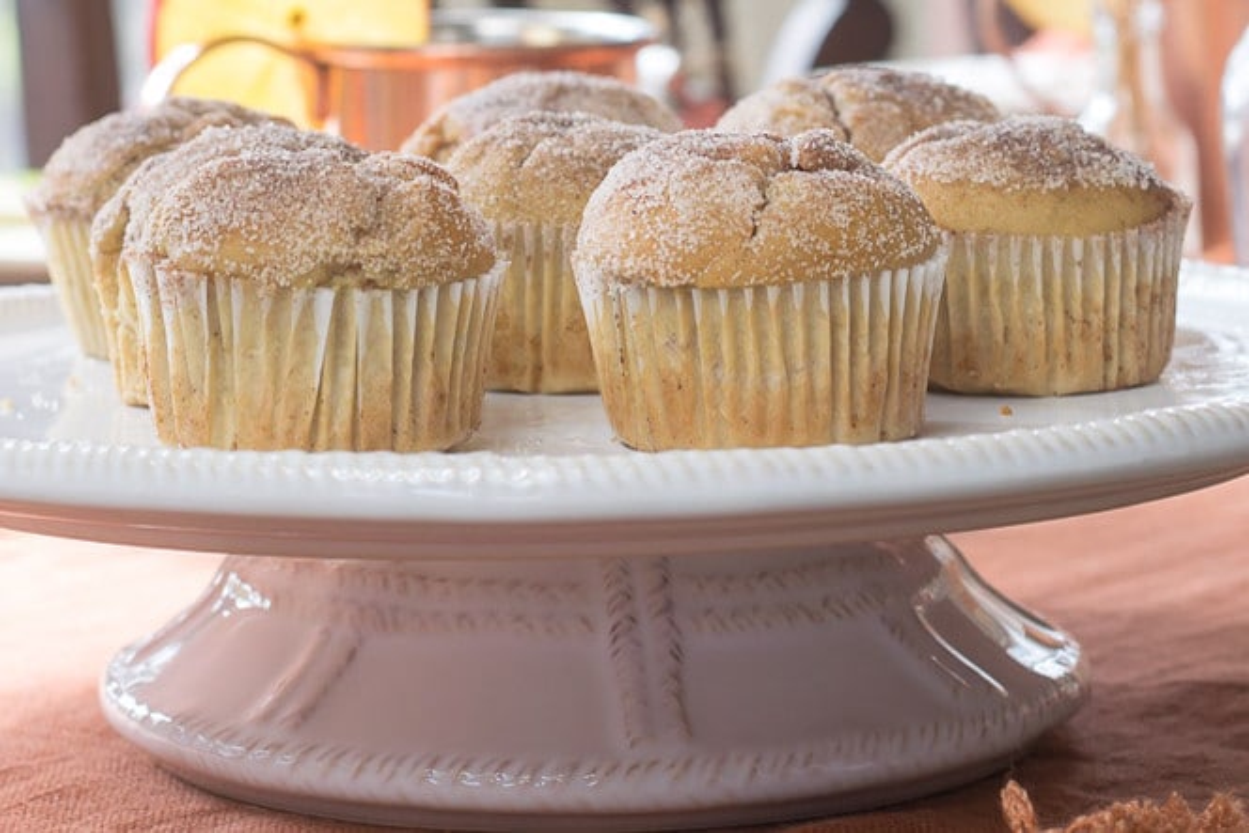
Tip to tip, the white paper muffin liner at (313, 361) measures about six centimetres.
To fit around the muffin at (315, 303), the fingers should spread seven centimetres.
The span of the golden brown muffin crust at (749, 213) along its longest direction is seven centimetres.
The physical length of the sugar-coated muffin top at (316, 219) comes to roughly six centimetres.
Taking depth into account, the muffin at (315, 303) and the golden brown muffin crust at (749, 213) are eight centimetres apart.
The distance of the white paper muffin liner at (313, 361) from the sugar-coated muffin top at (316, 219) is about three centimetres.
